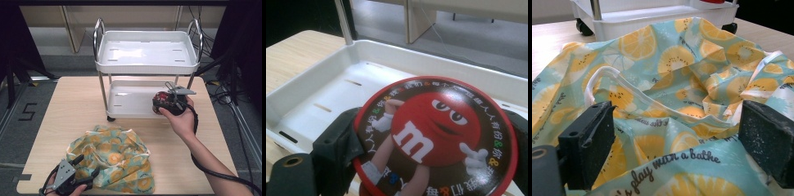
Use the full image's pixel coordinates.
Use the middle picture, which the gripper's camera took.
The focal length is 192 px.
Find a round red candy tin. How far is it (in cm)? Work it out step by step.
Location: (434, 141)
Edge pixels: (361, 143), (515, 143)
Size in pixels = 515 - 361 = 154 px
Real size ~ 6.1 cm
Distance = focal length * real size / size in pixels = 192 * 6.1 / 154 = 7.6 cm
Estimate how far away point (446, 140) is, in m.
0.076
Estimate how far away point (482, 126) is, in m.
0.081
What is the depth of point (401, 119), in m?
0.083
